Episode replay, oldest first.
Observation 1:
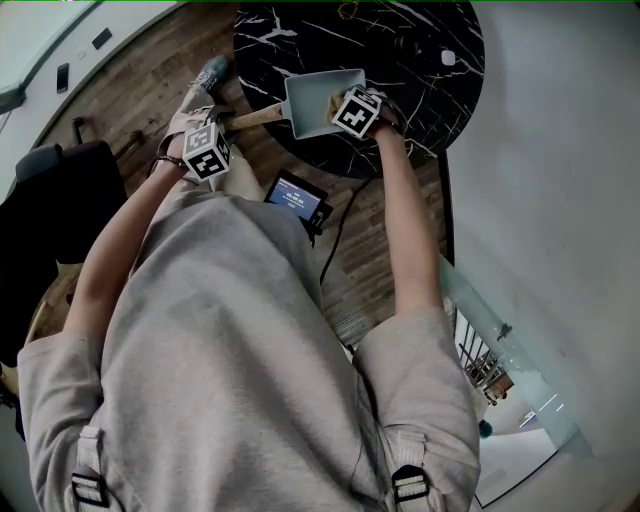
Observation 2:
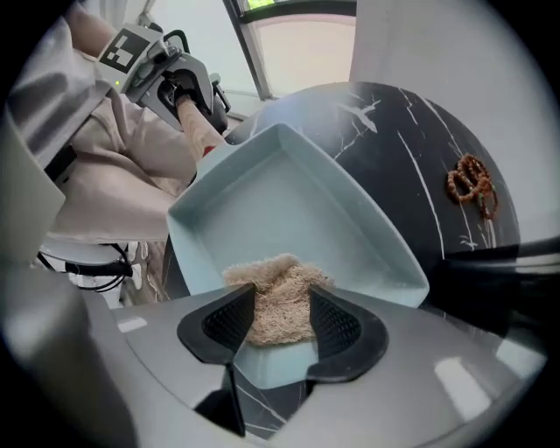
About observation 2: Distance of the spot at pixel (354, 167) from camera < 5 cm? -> no
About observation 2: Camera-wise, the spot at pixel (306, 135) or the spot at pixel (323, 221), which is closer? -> the spot at pixel (323, 221)
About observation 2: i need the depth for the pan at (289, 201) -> ~13.1 cm
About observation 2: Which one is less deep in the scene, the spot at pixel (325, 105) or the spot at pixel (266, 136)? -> the spot at pixel (266, 136)
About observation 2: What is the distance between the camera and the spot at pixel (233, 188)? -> ~14.5 cm
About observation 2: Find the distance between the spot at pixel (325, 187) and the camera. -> ~12.7 cm
